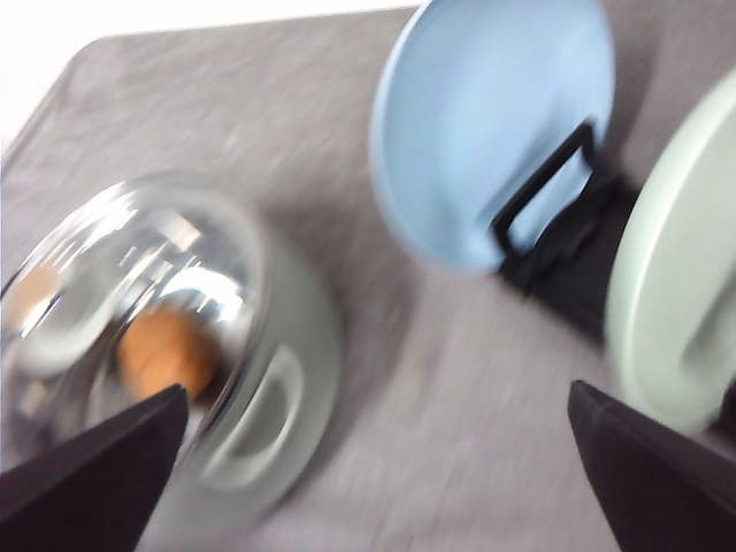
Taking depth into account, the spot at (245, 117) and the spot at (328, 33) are 0.15m apart.
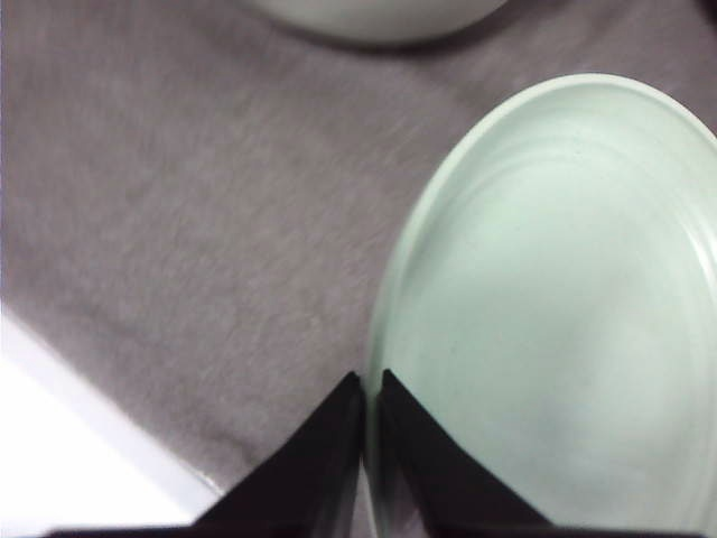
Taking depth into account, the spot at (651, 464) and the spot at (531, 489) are 0.05m apart.
